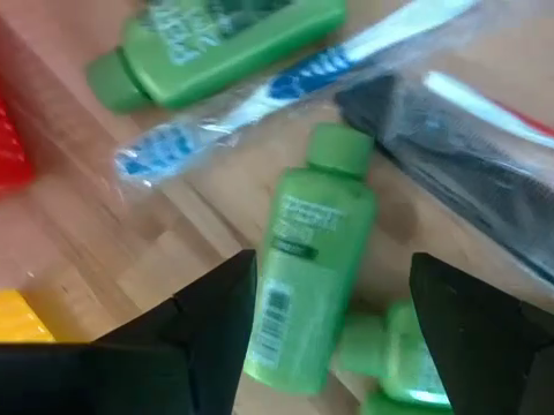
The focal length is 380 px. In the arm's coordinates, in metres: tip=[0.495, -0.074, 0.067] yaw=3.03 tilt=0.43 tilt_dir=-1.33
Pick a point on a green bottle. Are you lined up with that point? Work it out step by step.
Green bottle: pixel (309, 259)
Going straight down, the gripper lands at: (338, 272)
Error right in the picture ≈ -0.010 m
Error up in the picture ≈ 0.004 m
Picture right, in the arm's axes = (cos(yaw), sin(yaw)) = (cos(3.03), sin(3.03)) = (-0.994, 0.111)
Picture up, in the arm's axes = (-sin(yaw), cos(yaw)) = (-0.111, -0.994)
Move = error right * picture right + error up * picture up = -0.010 * (-0.994, 0.111) + 0.004 * (-0.111, -0.994) = (0.009, -0.005) m
New position = tip + move = (0.495, -0.074) + (0.009, -0.005) = (0.504, -0.079) m
Length of the move = sqrt(0.009^2 + (-0.005)^2) = 0.010 m
Lined up (within 0.02 m)? 0.010 < 0.02, so yes
